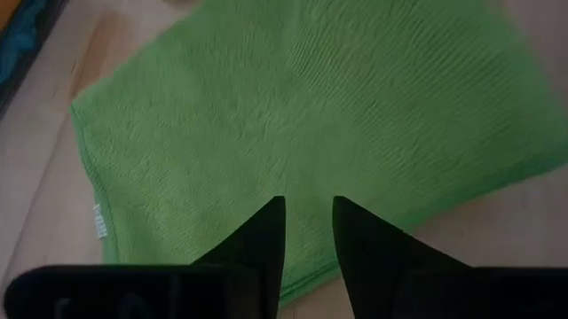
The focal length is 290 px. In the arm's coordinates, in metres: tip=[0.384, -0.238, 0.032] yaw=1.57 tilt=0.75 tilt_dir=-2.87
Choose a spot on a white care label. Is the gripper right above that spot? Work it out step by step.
White care label: at (99, 221)
Going straight down, the gripper lands at: (324, 225)
Offset right in the picture ≈ -0.141 m
Offset up in the picture ≈ 0.008 m
Picture right, in the arm's axes = (cos(yaw), sin(yaw)) = (cos(1.57), sin(1.57)) = (0.001, 1.000)
Picture up, in the arm's axes = (-sin(yaw), cos(yaw)) = (-1.000, 0.001)
Move = offset right × picture right + offset up × picture up = -0.141 × (0.001, 1.000) + 0.008 × (-1.000, 0.001) = (-0.008, -0.141) m
New position = tip + move = (0.384, -0.238) + (-0.008, -0.141) = (0.376, -0.379) m
Length of the move = √((-0.008)² + (-0.141)²) = 0.141 m
Lined up (within 0.02 m)? 0.141 ≥ 0.02, so no
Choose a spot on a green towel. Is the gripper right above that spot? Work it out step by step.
Green towel: at (374, 101)
Going straight down, the gripper lands at: (324, 225)
Offset right in the picture ≈ 0.030 m
Offset up in the picture ≈ 0.062 m
Picture right, in the arm's axes = (cos(yaw), sin(yaw)) = (cos(1.57), sin(1.57)) = (0.001, 1.000)
Picture up, in the arm's axes = (-sin(yaw), cos(yaw)) = (-1.000, 0.001)
Move = offset right × picture right + offset up × picture up = 0.030 × (0.001, 1.000) + 0.062 × (-1.000, 0.001) = (-0.062, 0.030) m
New position = tip + move = (0.384, -0.238) + (-0.062, 0.030) = (0.322, -0.208) m
Length of the move = √((-0.062)² + 0.030²) = 0.069 m
Lined up (within 0.02 m)? 0.069 ≥ 0.02, so no
